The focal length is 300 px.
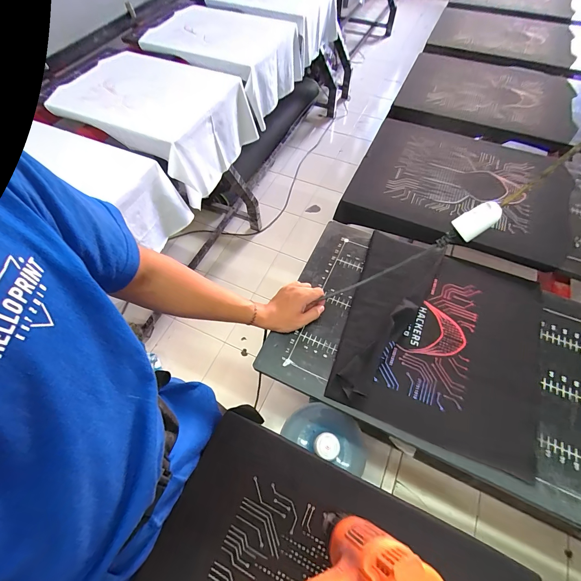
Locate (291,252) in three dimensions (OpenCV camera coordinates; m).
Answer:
(0.004, -0.247, 1.908)

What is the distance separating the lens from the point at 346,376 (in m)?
0.532

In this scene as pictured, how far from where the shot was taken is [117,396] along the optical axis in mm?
310

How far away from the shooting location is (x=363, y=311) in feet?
1.972

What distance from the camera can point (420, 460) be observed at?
1218 millimetres

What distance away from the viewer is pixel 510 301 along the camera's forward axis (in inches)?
24.08

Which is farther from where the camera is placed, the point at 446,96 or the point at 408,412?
the point at 446,96

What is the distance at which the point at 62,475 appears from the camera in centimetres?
24.3

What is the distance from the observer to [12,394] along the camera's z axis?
20.3cm

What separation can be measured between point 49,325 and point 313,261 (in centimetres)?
52.6

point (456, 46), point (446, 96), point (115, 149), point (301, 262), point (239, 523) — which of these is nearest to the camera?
point (239, 523)

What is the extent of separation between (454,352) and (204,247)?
151.1cm

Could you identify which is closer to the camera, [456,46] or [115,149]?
[115,149]

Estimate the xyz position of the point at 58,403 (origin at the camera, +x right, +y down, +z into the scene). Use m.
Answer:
(-0.182, 0.089, 0.233)

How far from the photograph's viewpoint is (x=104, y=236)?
0.337 m

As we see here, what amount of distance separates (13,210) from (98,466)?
0.765 ft

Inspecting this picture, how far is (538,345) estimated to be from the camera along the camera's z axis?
22.37 inches

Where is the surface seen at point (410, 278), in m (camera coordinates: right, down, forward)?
(0.263, -0.027, 0.652)

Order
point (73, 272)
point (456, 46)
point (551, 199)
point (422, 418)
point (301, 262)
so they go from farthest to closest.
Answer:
point (301, 262), point (456, 46), point (551, 199), point (422, 418), point (73, 272)

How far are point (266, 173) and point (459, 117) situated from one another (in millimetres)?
1551

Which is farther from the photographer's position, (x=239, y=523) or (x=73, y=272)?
(x=239, y=523)

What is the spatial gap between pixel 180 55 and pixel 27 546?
164.1 cm

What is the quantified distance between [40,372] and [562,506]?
69.1 cm
